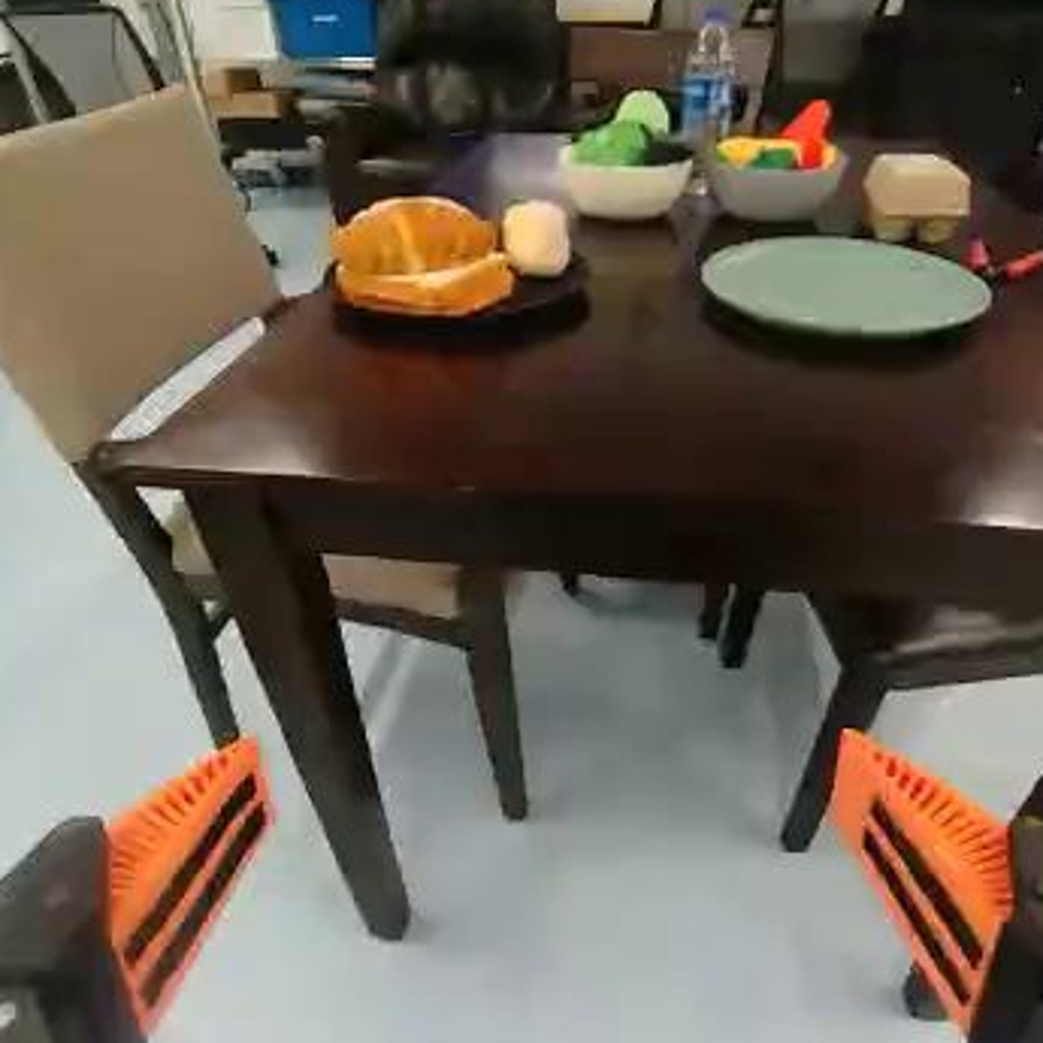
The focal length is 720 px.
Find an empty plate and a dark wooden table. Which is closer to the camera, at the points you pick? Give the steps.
Empty plate: pixel (848, 288), depth ≈ 67.5 cm
Dark wooden table: pixel (769, 451), depth ≈ 46.8 cm
Depths: 46.8 < 67.5
Closer: dark wooden table
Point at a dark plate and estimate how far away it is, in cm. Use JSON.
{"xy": [548, 300], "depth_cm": 63.4}
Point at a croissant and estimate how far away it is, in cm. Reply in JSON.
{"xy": [412, 237], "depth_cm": 59.2}
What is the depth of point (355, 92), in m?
3.264
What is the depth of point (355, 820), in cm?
73.3
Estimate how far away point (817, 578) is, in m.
0.462
